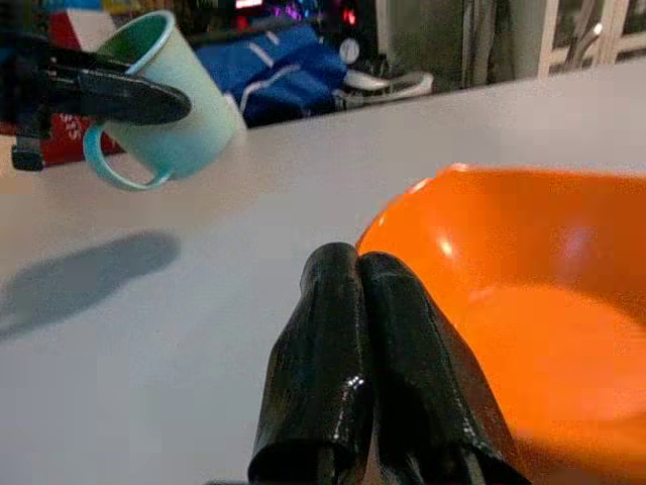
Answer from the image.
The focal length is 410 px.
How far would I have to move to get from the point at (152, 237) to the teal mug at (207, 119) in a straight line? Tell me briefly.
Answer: Best guess: 15.0 centimeters.
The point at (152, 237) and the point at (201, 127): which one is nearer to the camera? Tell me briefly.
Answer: The point at (201, 127), it seems.
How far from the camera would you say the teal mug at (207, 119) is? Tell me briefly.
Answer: 27.0 centimeters or so.
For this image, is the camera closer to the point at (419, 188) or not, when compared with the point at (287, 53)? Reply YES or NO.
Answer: YES.
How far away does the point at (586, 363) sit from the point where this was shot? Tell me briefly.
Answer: It's about 18.0 centimeters away.
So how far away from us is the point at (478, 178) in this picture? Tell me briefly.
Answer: About 24.5 centimeters from the camera.
